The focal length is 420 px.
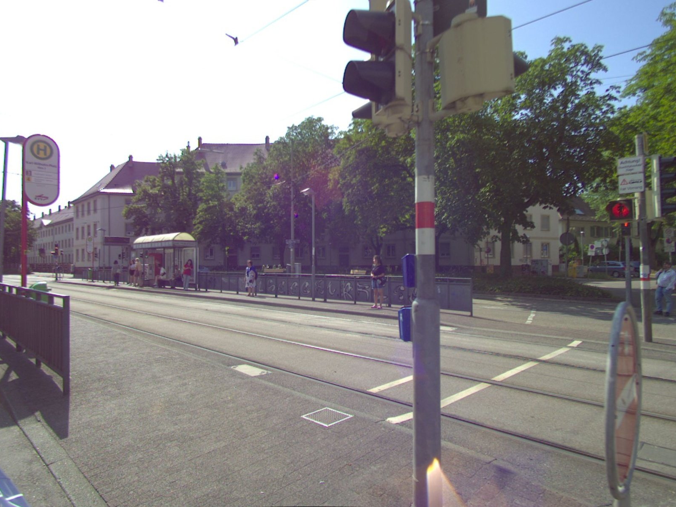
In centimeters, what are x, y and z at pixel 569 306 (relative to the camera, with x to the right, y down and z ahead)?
(872, 197, 1650)

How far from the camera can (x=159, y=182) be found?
185ft

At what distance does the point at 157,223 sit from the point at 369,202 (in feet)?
106

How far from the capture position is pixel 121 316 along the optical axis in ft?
40.5

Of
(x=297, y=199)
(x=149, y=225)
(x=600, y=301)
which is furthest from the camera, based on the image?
(x=149, y=225)

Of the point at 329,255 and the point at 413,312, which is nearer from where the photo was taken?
the point at 413,312

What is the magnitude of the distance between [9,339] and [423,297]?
32.3 ft

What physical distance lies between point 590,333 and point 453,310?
138 inches

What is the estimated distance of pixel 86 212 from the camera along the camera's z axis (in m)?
54.8

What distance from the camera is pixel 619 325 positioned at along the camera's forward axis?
1130 centimetres

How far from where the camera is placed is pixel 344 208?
2797 cm

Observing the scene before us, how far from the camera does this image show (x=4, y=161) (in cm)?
861

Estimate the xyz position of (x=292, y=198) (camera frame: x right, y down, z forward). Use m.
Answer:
(-3.98, -4.61, 36.29)

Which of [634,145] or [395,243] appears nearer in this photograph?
[634,145]

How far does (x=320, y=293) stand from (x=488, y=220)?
8470mm

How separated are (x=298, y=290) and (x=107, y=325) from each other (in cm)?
739

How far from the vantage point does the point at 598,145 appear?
18450 millimetres

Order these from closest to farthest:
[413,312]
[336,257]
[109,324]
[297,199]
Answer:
1. [109,324]
2. [413,312]
3. [297,199]
4. [336,257]

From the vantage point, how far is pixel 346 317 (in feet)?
38.4

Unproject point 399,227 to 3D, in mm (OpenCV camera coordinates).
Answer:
(4453, -1885, 31061)

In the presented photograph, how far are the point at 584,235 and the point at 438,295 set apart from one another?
54508 millimetres

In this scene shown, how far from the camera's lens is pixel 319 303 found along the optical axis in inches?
626

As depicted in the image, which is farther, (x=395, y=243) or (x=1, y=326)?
(x=395, y=243)
